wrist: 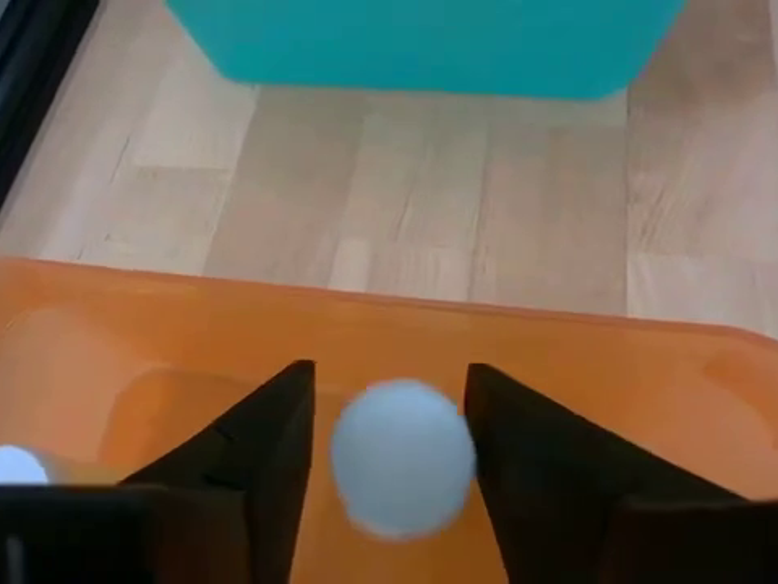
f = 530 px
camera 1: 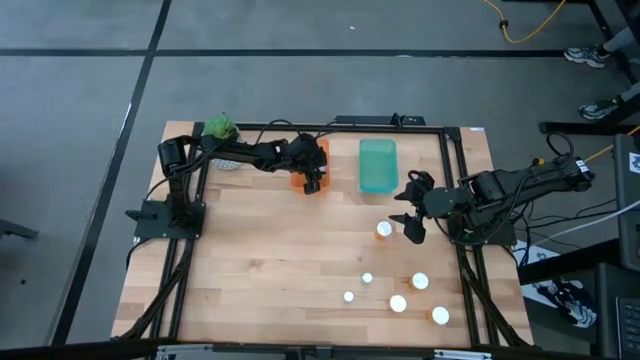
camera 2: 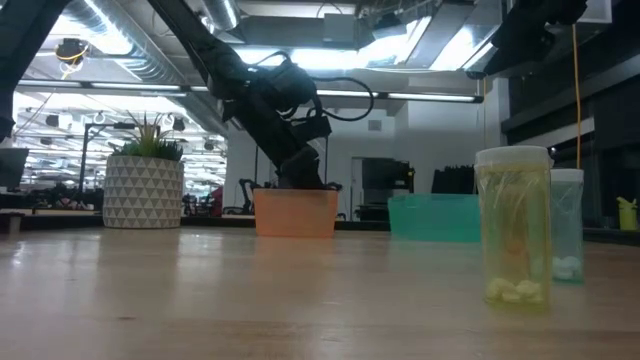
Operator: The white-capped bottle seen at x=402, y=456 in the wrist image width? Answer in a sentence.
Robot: The estimated width of the white-capped bottle seen at x=402, y=456 in the wrist image is 1.0 in.
